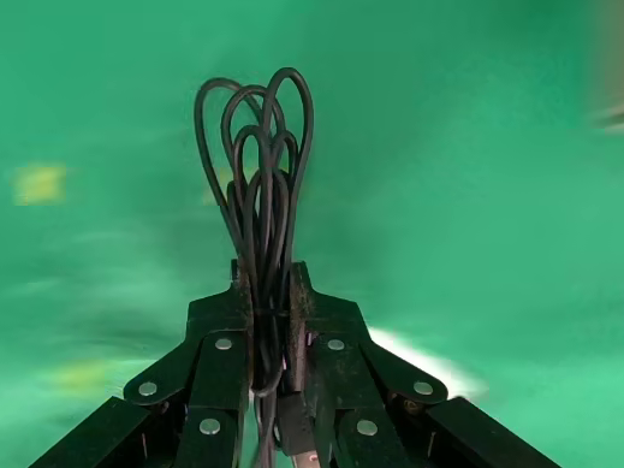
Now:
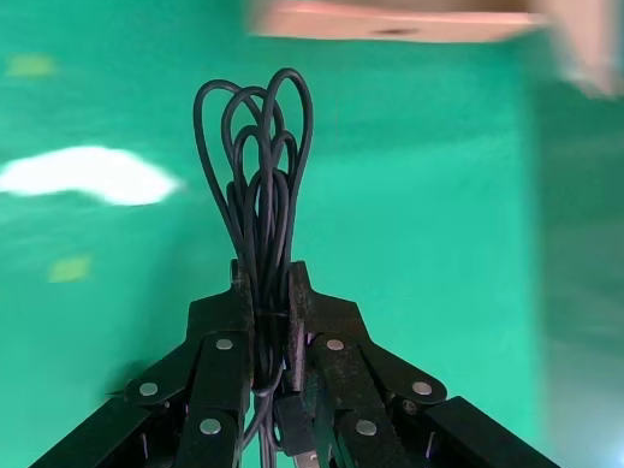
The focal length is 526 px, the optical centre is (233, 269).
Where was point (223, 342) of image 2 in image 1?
on the gripper
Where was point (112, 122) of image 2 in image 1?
hidden
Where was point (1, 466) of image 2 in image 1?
out of view
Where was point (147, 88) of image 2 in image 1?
[320, 221]
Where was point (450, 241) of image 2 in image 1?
out of view
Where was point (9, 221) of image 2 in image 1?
hidden
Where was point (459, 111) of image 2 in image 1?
out of view
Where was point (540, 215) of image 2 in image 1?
out of view
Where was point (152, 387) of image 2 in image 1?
on the gripper
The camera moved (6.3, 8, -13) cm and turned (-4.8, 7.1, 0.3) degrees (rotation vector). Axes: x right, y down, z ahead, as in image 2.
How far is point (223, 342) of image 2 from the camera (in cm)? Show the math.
Same point in image 1: it moves with the camera, so can't triangulate
Depth by eye ≈ 11.7 cm
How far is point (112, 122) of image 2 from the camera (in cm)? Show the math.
Same point in image 1: hidden, so can't triangulate
Depth by eye ≈ 33.2 cm
